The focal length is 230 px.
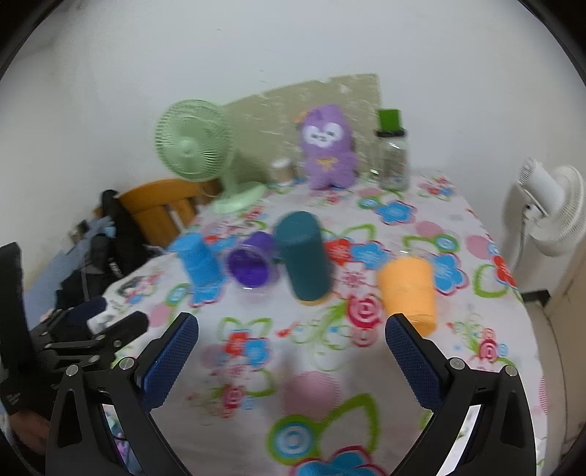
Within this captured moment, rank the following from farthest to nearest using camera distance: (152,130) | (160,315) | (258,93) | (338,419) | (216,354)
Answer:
(152,130) > (258,93) > (160,315) > (216,354) > (338,419)

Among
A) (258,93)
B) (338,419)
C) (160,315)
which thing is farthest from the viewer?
(258,93)

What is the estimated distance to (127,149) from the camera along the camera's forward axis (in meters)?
0.714

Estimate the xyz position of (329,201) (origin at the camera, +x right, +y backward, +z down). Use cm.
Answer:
(8.8, -50.2, -11.2)

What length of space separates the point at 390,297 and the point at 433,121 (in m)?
0.543

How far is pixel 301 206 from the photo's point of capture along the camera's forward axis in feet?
1.688

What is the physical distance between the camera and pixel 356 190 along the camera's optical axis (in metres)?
0.514

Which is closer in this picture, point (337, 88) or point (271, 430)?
point (271, 430)

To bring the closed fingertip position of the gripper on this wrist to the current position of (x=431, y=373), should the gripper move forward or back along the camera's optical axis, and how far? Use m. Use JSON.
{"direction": "back", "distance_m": 0.068}

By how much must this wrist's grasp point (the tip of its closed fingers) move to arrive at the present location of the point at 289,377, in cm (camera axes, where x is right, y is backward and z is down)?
(-0.3, -8.6, 10.0)

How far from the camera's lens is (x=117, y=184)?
85.0 centimetres

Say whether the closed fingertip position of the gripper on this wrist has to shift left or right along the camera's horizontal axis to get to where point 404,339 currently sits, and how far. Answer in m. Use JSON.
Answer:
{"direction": "right", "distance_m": 0.050}

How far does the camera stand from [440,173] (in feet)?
1.631

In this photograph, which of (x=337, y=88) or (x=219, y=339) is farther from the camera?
(x=337, y=88)

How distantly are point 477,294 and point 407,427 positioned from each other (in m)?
0.190

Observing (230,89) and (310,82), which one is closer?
(310,82)

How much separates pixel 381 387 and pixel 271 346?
13.5 cm

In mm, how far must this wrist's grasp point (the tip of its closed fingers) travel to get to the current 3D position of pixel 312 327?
145

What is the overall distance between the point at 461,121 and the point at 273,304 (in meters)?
0.665

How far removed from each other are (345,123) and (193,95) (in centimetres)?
48.4

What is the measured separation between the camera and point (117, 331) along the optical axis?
0.120 metres

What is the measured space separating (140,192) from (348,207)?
2.836 ft

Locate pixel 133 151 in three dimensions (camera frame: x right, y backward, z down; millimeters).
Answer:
(-670, -715, -418)

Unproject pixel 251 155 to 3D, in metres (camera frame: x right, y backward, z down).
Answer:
(-0.124, -0.652, -0.294)

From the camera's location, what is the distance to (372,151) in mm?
556

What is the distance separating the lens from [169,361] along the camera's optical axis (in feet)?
0.246

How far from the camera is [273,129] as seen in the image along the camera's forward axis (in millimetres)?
587
